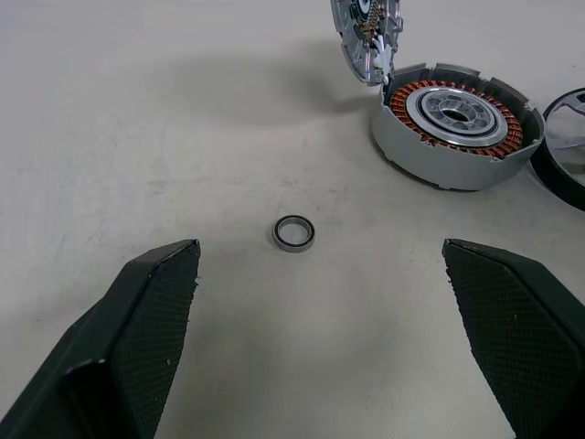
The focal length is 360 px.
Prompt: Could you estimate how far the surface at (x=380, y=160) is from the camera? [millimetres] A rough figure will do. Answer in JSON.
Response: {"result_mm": 216}

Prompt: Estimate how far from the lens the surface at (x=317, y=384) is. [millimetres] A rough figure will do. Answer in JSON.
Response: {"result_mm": 130}

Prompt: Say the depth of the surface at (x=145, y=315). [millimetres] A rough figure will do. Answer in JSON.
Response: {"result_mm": 66}

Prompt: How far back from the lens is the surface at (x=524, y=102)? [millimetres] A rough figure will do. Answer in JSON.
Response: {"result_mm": 218}

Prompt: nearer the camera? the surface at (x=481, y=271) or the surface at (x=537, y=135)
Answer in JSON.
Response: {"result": "surface at (x=481, y=271)"}

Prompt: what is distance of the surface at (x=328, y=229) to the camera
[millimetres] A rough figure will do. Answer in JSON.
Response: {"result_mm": 182}

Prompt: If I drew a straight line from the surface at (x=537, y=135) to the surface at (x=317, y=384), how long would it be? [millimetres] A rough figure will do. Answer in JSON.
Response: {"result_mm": 189}

